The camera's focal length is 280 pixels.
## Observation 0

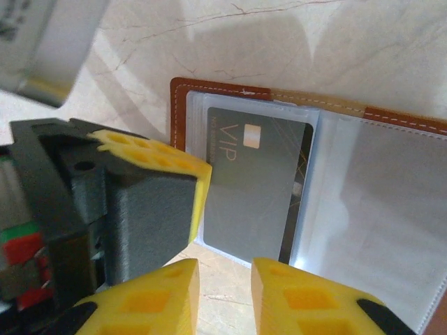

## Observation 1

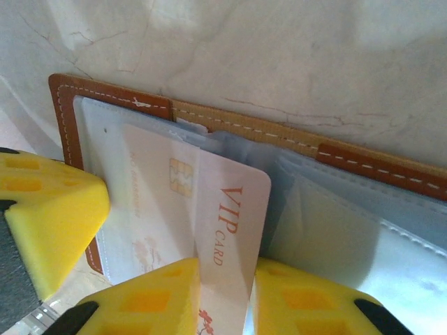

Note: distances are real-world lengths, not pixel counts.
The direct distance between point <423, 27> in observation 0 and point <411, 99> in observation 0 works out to 2.6 cm.
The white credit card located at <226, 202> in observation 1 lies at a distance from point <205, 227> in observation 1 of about 1.3 cm.
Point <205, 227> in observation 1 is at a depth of 8.3 cm.
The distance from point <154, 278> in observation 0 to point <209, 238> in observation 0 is 9.5 cm.
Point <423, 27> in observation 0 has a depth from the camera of 9.9 cm.
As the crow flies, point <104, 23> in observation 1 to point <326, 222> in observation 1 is 8.9 cm.
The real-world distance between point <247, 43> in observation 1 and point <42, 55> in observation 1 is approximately 8.8 cm.
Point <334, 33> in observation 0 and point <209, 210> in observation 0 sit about 10.7 cm from each other.
